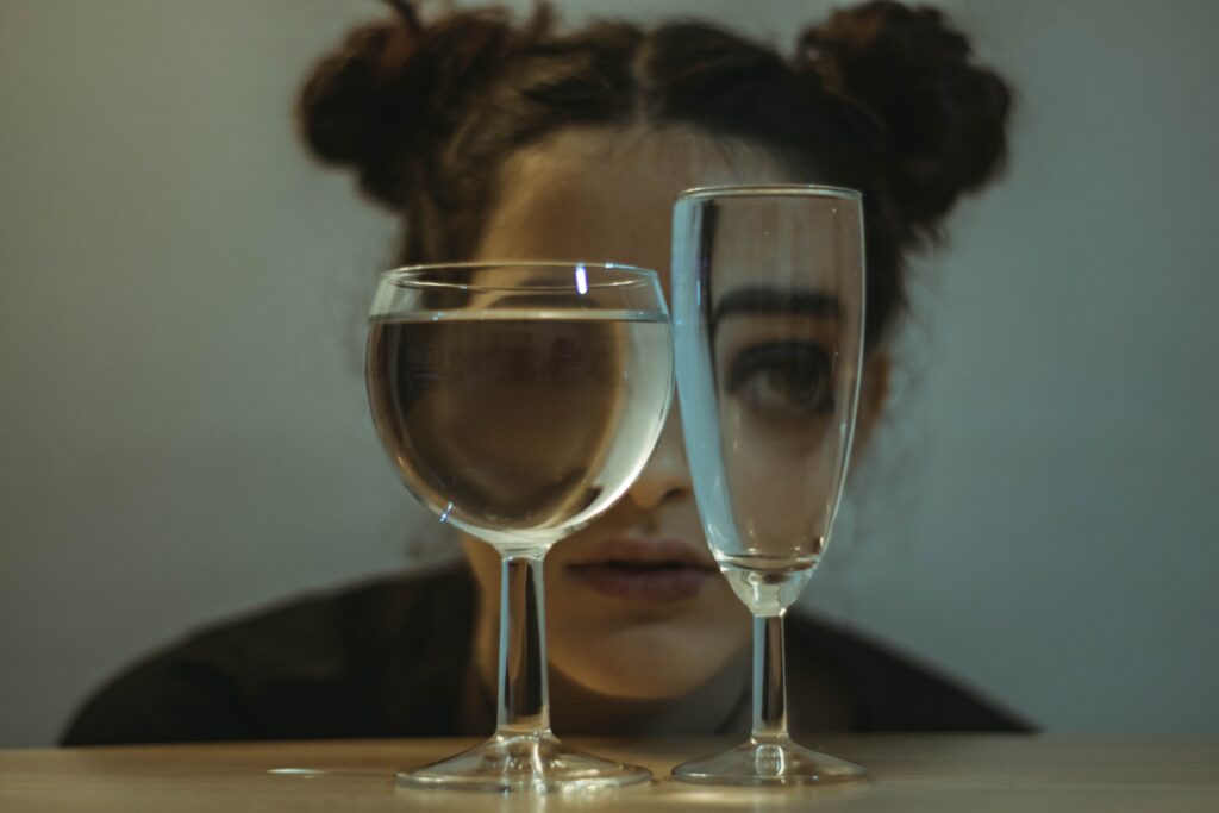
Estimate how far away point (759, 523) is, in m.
0.62
